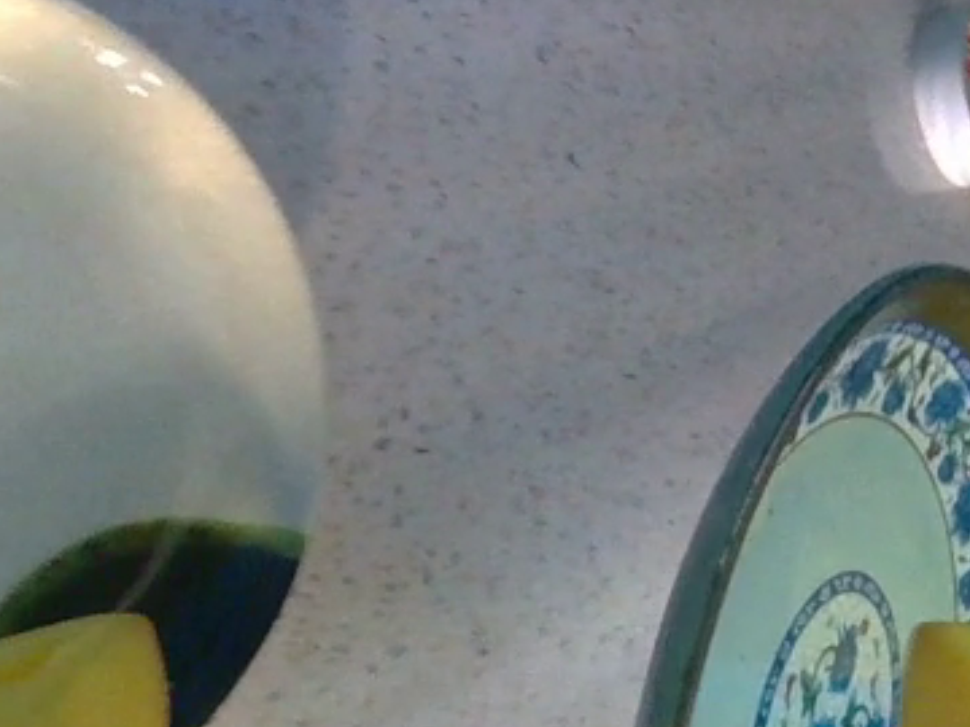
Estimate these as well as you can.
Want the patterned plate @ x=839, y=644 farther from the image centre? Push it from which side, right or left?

left

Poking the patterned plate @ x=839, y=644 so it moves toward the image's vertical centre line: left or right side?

right

